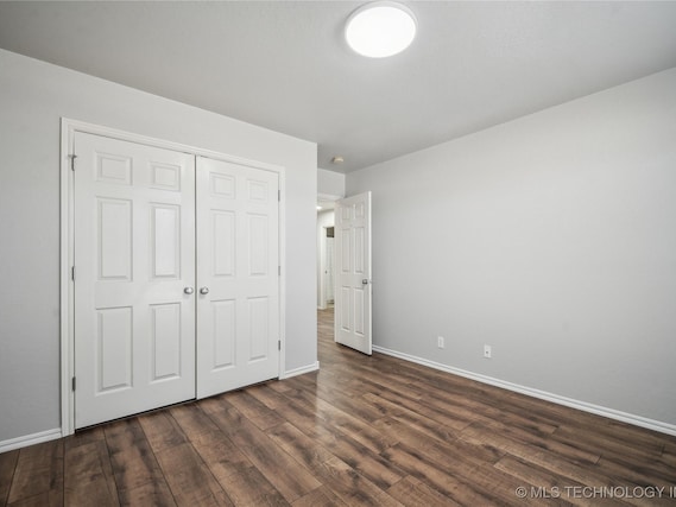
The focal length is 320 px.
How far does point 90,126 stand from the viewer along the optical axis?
242cm

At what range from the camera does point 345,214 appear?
15.1 ft

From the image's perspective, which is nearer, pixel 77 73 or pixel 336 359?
pixel 77 73

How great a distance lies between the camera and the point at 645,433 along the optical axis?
7.10ft

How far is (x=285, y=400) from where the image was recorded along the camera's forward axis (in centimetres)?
283

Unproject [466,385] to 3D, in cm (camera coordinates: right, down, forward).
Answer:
(127, 130, 314)

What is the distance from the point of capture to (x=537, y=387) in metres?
2.82

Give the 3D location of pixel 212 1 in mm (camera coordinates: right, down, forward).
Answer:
(-647, -1304, 1711)

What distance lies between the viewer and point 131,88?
2580mm

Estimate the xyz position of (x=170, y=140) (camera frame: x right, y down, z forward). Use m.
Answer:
(-1.38, -0.93, 2.75)

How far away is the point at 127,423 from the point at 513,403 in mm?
3079

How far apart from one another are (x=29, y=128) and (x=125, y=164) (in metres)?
0.54

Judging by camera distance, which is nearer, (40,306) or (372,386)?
(40,306)

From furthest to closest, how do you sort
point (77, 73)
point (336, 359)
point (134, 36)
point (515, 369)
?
point (336, 359) → point (515, 369) → point (77, 73) → point (134, 36)

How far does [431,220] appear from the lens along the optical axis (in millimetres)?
3752

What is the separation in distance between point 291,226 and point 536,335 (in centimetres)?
258

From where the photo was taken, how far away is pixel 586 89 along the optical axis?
2440mm

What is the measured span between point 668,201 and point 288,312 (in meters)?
3.28

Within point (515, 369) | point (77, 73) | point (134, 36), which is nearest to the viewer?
point (134, 36)

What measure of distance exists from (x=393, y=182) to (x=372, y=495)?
11.2 ft

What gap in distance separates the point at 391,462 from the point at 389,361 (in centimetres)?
204

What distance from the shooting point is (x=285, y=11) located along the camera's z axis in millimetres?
1753
